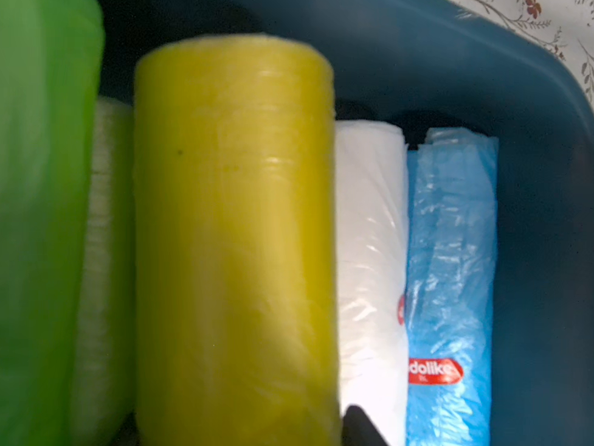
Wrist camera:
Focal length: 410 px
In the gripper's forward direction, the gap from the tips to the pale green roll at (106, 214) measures 1.6 cm.
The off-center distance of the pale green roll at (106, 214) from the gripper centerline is 3.0 cm left.
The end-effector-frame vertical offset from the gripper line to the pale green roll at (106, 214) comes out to 4.4 cm up.
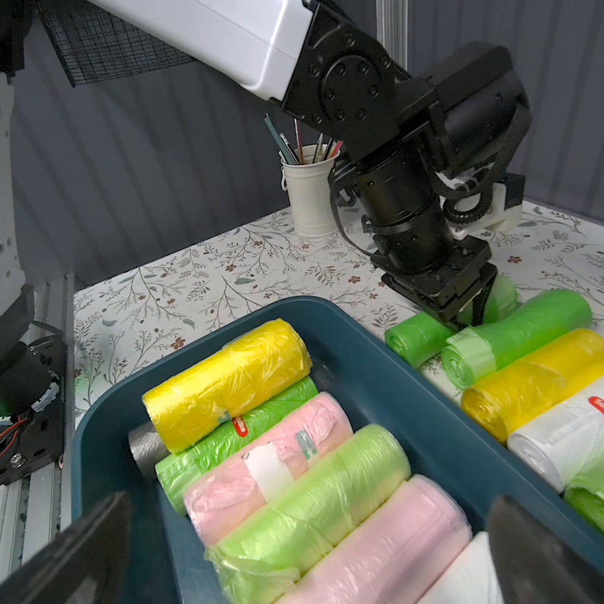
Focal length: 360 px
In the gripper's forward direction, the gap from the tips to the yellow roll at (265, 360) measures 18.8 cm.
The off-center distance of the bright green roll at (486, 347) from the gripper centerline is 15.2 cm right.
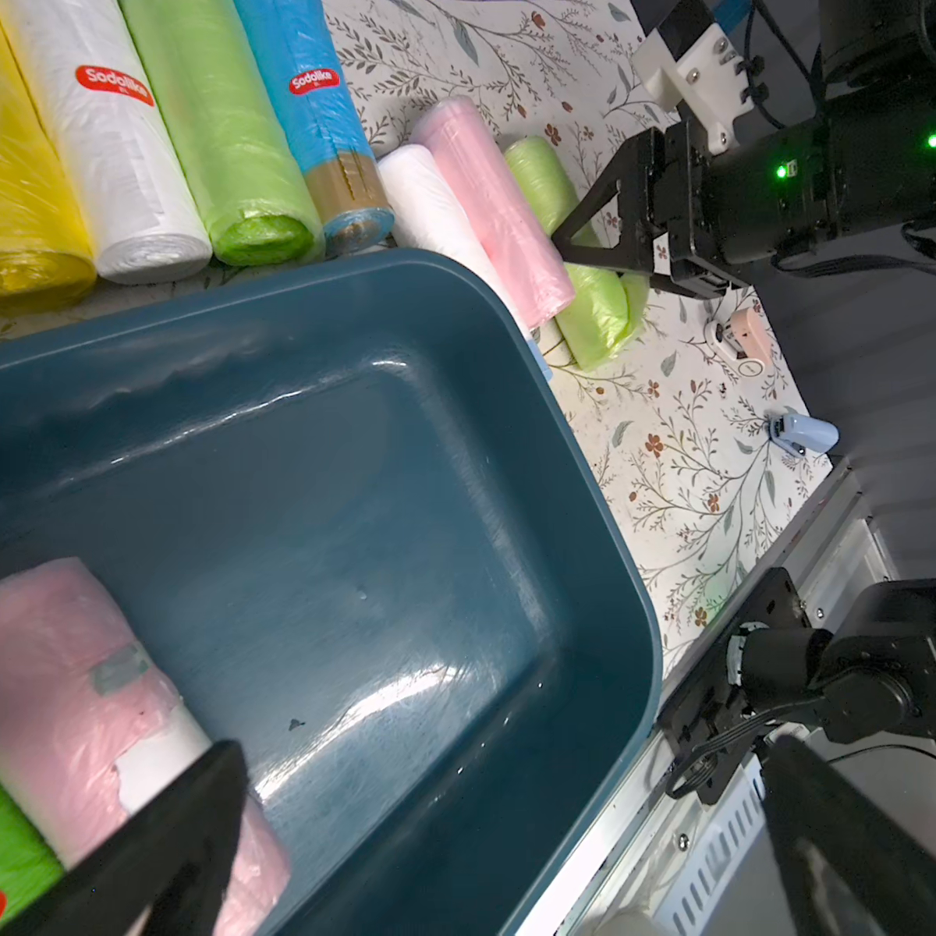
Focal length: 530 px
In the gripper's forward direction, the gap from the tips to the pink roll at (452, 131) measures 28.9 cm.
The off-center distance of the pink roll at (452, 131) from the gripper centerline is 2.7 cm left.
